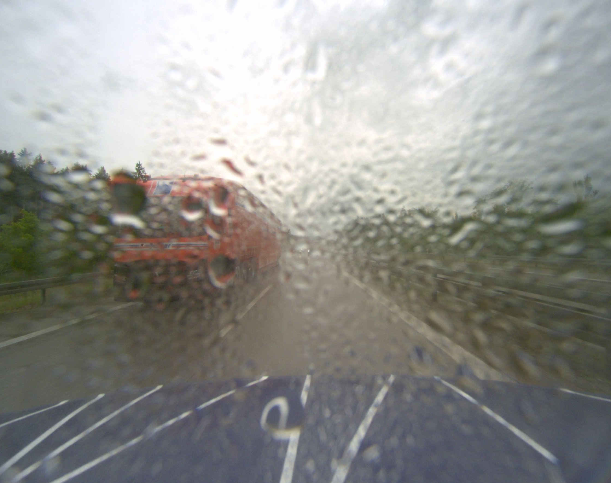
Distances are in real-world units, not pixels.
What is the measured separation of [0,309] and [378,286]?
1282 cm

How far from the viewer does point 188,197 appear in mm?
6560

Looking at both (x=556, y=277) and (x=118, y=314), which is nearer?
(x=118, y=314)

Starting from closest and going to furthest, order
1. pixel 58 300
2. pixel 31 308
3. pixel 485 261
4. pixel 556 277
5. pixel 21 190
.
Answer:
pixel 31 308 → pixel 58 300 → pixel 556 277 → pixel 485 261 → pixel 21 190

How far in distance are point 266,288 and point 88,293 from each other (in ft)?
25.0

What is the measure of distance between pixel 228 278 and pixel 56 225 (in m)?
45.8

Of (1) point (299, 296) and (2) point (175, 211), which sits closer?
(2) point (175, 211)

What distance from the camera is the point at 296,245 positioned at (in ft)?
11.9

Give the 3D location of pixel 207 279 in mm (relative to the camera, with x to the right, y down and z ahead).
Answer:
(-2568, 996, 6498)

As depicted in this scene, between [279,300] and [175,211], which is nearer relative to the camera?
[175,211]

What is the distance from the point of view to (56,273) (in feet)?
101

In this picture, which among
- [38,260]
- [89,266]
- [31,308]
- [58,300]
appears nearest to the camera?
[31,308]

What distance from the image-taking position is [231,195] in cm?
873

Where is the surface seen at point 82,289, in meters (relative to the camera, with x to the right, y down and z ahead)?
(-9.20, 2.00, 10.33)

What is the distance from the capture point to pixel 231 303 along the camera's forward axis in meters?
7.53

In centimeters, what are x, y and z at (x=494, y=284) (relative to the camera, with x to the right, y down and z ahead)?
(839, 192, 1087)

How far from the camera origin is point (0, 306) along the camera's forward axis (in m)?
8.07

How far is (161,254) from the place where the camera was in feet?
20.7

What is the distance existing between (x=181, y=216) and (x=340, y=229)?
6.58 meters

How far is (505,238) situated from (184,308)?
2894cm

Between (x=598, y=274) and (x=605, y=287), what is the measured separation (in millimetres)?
5499

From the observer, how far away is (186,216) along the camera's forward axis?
8223 millimetres

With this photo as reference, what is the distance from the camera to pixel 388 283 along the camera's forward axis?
428 inches
